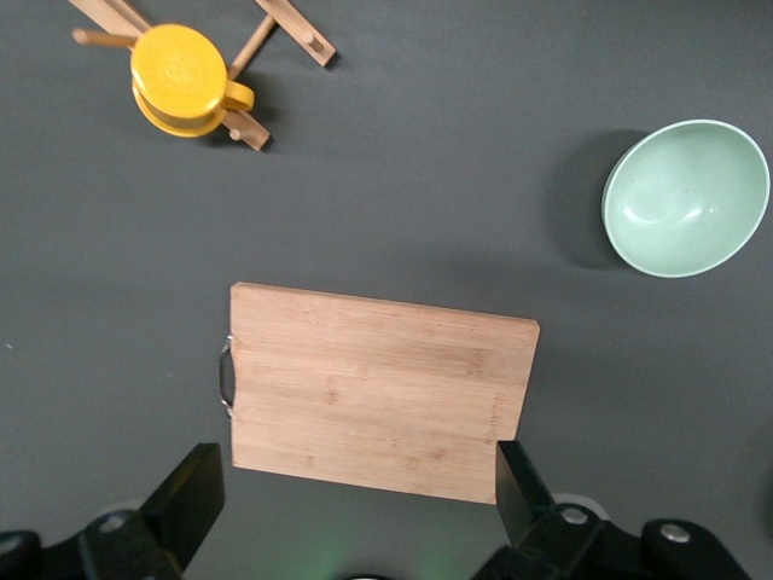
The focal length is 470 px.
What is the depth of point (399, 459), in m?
0.558
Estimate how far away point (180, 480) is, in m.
0.125
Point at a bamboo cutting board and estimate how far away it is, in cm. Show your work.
Location: (364, 392)
Edge pixels: (236, 375), (520, 413)
Size in pixels = sqrt((520 - 236)^2 + (413 - 375)^2) = 287 px
Real size: about 32.6 cm
Distance from the camera = focal length * real size / size in pixels = 470 * 32.6 / 287 = 53.4 cm
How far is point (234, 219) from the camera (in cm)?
49.1
